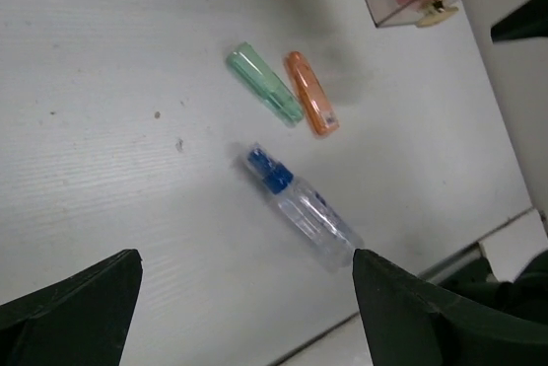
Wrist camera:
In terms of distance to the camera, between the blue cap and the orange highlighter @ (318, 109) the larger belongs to the orange highlighter.
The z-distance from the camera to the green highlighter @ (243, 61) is 33cm.
